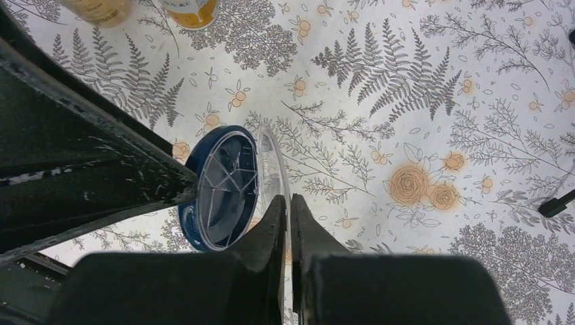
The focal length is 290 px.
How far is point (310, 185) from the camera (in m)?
0.302
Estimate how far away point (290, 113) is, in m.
0.297
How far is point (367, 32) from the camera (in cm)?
29.9
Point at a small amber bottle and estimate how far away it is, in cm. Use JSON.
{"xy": [190, 17], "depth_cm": 25.6}
